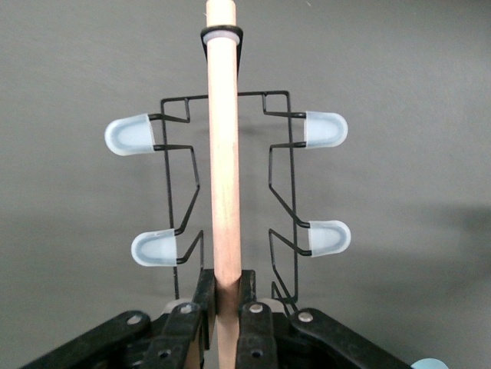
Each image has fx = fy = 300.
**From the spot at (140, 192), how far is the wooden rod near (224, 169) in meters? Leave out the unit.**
0.29

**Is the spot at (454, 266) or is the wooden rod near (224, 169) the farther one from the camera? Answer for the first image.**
spot at (454, 266)

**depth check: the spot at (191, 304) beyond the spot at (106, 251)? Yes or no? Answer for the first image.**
No.

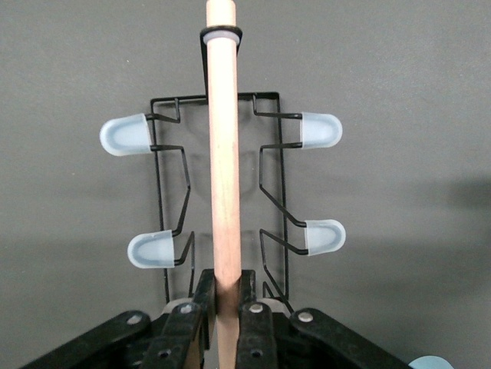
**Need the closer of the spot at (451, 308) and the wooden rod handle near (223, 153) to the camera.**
wooden rod handle near (223, 153)

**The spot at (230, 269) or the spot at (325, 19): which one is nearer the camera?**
spot at (230, 269)

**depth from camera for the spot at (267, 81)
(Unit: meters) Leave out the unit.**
0.32

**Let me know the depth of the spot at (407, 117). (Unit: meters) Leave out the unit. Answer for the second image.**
0.34

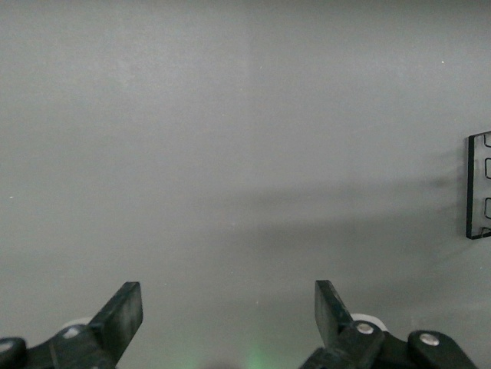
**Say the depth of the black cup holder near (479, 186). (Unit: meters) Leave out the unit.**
0.62

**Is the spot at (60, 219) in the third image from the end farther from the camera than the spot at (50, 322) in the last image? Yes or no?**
No.

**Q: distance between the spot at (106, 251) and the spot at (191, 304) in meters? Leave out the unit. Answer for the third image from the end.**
0.33

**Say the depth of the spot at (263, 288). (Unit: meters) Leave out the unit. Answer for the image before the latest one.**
0.34

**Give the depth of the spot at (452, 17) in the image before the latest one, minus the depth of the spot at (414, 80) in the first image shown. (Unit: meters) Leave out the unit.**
-0.08

